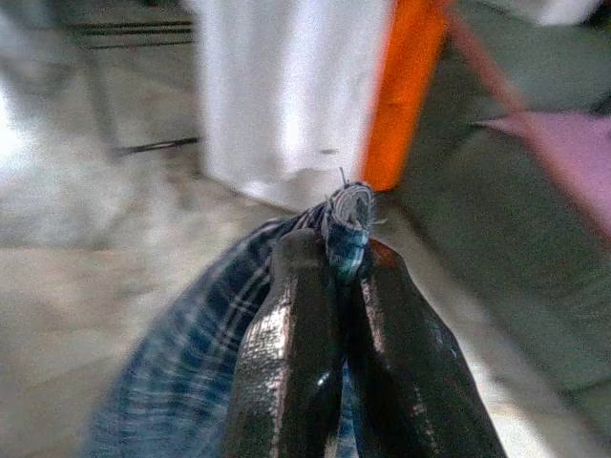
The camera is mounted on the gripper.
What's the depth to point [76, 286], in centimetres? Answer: ~83.9 cm
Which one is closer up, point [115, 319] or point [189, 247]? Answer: Point [115, 319]
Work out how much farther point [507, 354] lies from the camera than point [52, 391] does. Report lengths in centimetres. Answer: ~17.5 cm
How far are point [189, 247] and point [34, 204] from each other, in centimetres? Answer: ~38.7 cm
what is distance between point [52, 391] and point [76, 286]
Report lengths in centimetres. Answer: ~20.8 cm
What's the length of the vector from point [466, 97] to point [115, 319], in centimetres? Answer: ~87.4 cm
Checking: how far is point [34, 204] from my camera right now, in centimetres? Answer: ~94.0 cm
